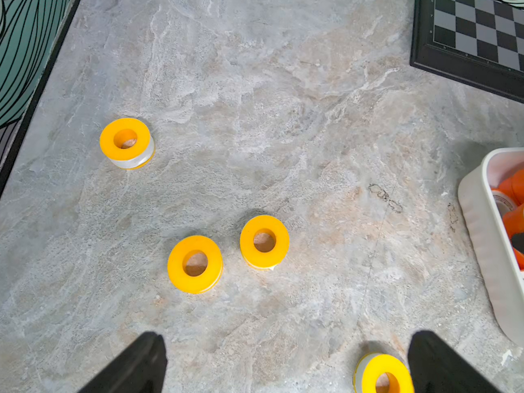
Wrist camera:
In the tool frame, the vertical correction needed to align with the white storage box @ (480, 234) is 133 mm down.
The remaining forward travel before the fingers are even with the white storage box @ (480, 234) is 238 mm.
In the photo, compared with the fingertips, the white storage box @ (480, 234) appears higher.
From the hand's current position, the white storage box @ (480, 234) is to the right.
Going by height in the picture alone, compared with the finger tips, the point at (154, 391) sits lower.
